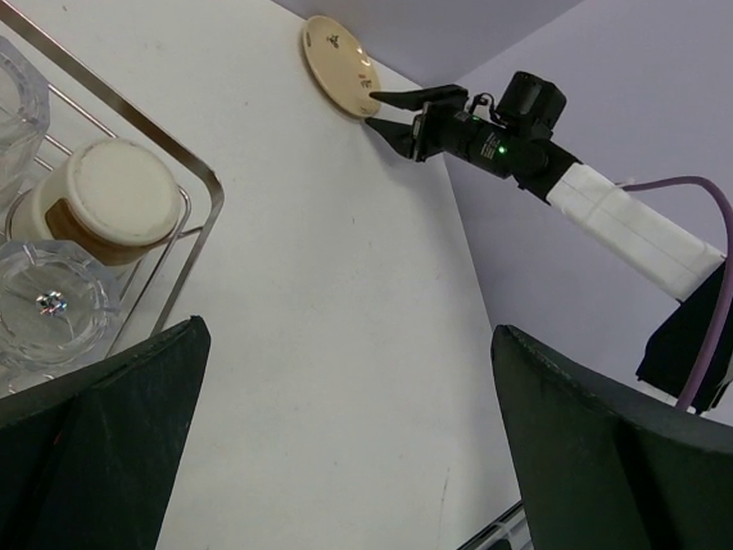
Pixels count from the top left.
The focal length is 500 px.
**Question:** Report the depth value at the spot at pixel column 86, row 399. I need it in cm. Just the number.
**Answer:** 8.7

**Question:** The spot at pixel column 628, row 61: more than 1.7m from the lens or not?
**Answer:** no

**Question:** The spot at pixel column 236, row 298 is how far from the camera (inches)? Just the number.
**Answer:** 17.9

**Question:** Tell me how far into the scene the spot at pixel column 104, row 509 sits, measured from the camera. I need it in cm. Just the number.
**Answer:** 9.3

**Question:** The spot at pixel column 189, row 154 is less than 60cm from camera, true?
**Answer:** yes

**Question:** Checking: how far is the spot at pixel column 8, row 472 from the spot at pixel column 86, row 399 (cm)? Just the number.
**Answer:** 2.0

